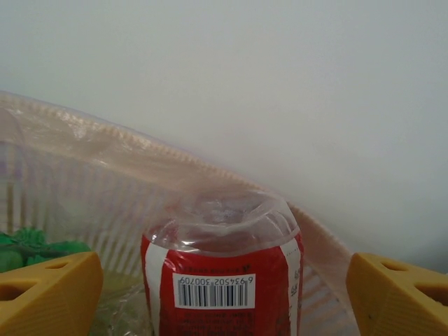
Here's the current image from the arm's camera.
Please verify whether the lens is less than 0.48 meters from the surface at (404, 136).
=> yes
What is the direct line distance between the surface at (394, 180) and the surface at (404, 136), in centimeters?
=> roughly 5.1 centimeters
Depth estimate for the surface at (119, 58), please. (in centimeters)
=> roughly 34.1 centimeters
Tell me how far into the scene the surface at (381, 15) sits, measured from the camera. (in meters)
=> roughly 0.231 meters
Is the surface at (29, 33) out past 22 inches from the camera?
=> no
